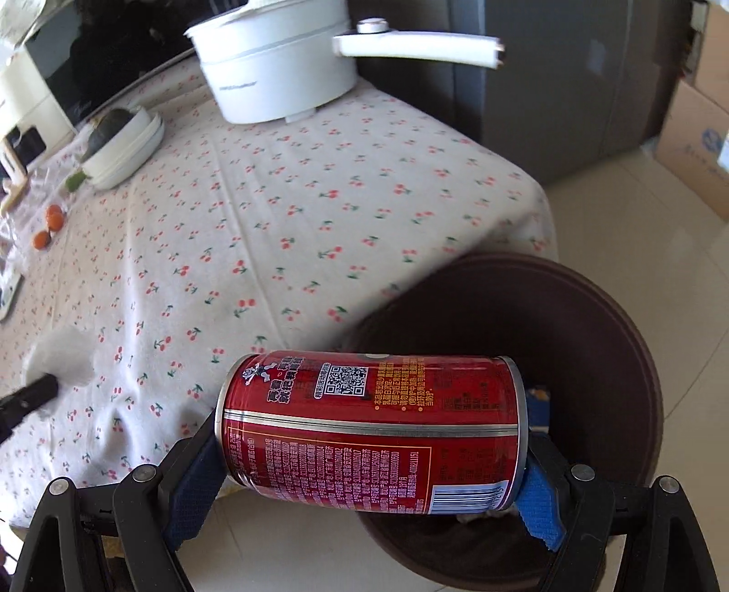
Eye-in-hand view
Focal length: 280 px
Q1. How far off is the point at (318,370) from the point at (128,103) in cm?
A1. 67 cm.

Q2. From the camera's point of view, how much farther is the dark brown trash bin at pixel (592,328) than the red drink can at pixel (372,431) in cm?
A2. 14 cm.

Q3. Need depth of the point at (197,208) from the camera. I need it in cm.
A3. 32 cm.

